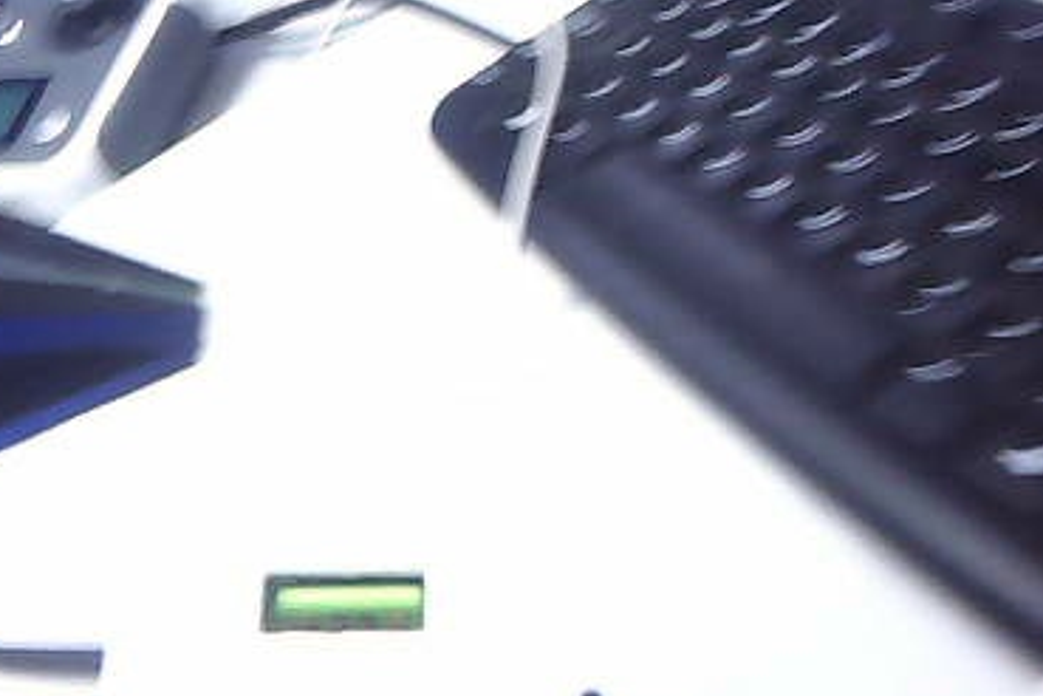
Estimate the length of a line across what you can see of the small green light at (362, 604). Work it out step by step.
True span ≈ 1.1 cm
Endpoints: (264, 604), (422, 604)
Span in the image = 422 − 264 = 158 px
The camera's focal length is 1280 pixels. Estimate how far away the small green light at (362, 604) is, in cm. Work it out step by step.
Distance from the camera = focal length × true span / span in the image = 1280 × 1.1 / 158 = 8.9 cm
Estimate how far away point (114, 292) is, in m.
0.16
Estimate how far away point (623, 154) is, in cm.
36.1
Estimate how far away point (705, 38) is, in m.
0.39
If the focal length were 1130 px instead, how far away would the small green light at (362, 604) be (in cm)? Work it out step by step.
Distance from the camera = focal length × true span / span in the image = 1130 × 1.1 / 158 = 7.9 cm
